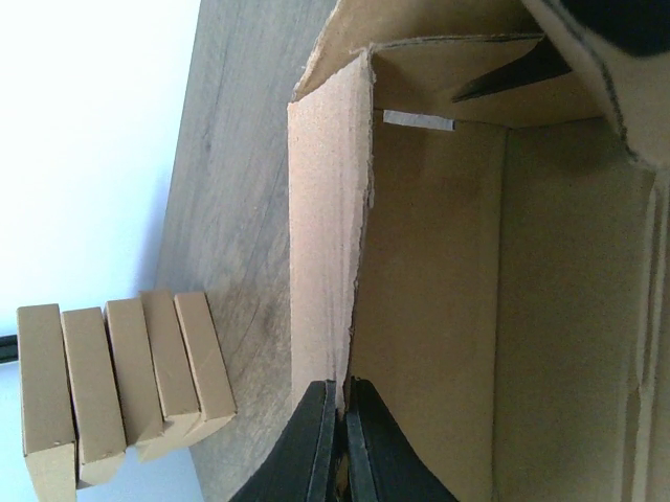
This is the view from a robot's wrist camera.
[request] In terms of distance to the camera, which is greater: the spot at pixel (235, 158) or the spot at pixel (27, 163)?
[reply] The spot at pixel (27, 163).
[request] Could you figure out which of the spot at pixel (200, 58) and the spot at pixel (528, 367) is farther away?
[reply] The spot at pixel (200, 58).
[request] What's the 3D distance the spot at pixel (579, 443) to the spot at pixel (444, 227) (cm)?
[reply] 9.2 cm.
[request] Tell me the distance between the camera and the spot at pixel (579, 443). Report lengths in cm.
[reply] 14.7 cm.
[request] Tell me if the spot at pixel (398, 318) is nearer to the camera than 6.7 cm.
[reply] No.
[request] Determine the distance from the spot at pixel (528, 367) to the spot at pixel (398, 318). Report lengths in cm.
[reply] 6.2 cm.
